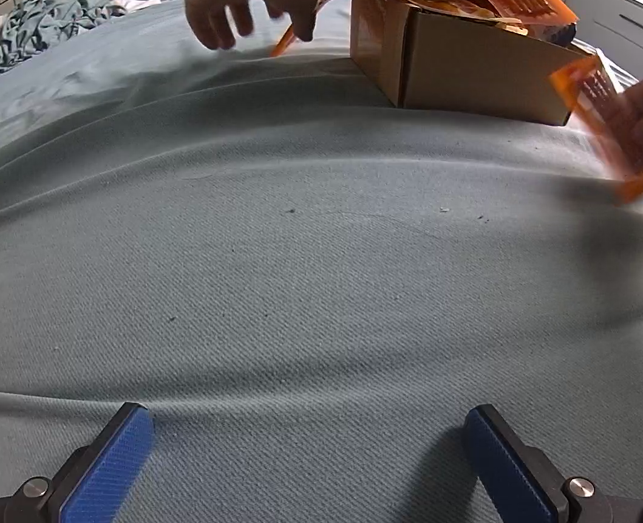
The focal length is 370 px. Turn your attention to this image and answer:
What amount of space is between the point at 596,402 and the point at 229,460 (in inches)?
5.31

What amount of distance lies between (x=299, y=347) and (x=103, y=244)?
10.5cm

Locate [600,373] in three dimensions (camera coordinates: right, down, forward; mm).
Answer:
(115, 42, 116)

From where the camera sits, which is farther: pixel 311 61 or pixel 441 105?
pixel 311 61

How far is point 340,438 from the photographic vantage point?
10.2 cm

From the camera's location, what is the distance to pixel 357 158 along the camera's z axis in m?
0.201

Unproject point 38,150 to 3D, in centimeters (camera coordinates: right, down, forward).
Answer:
(-20.0, -8.5, 20.4)

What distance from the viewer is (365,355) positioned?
0.121m

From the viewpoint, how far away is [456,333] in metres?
0.128

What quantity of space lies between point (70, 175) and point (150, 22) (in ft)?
1.803

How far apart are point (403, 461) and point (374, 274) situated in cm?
7.2

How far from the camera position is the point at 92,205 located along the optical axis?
17.1 cm

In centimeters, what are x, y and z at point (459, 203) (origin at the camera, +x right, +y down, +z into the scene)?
(6.9, -3.0, 17.8)

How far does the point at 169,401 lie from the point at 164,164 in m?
0.136

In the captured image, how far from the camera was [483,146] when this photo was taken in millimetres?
223

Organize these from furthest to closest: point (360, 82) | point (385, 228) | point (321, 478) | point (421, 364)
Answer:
point (360, 82), point (385, 228), point (421, 364), point (321, 478)

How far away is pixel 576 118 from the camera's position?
0.285 meters

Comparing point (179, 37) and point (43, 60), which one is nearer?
point (179, 37)

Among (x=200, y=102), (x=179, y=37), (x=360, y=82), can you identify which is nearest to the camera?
(x=200, y=102)

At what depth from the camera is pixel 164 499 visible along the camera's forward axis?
86 mm

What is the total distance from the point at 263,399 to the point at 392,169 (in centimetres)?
13.7

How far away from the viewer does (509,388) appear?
11.4 cm
